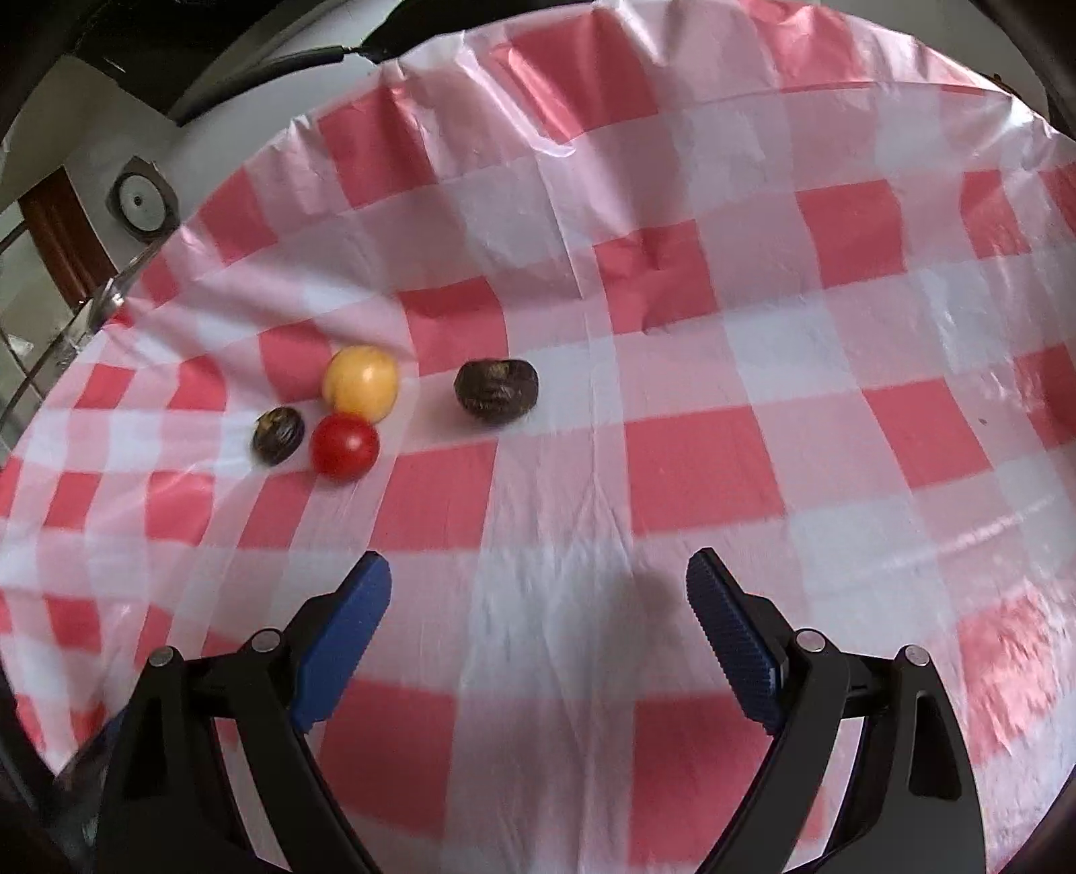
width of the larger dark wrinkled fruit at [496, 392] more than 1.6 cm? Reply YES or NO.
YES

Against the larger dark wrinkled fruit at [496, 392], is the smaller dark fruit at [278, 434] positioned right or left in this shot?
left

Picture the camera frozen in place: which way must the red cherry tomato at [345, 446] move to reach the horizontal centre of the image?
right

